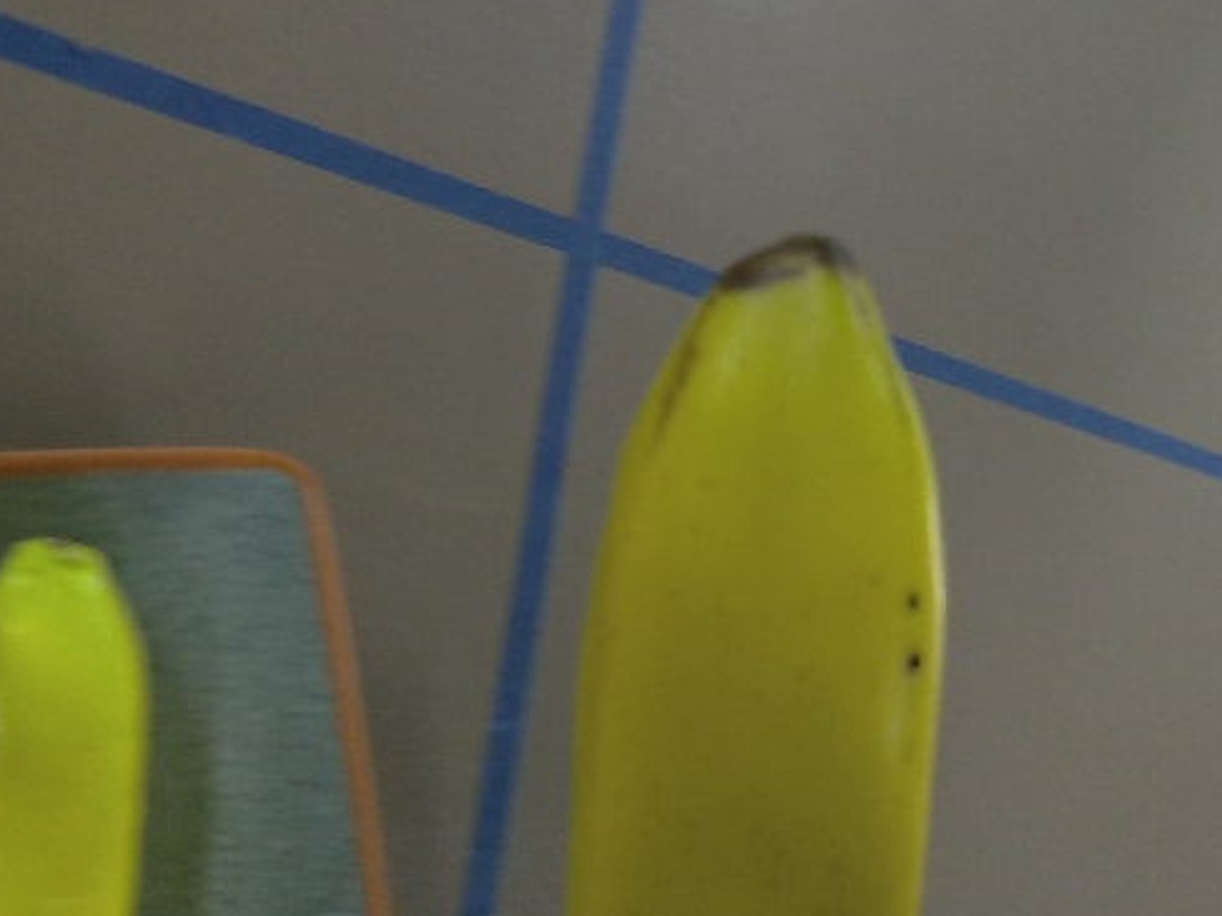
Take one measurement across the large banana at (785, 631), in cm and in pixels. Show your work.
Real size ≈ 3.6 cm
Edges: (589, 618), (942, 643)
Apparent size = √((942 - 589)² + (643 - 618)²) = 354 px
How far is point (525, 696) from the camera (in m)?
0.317
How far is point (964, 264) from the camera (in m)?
0.401
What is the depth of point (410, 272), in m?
0.306
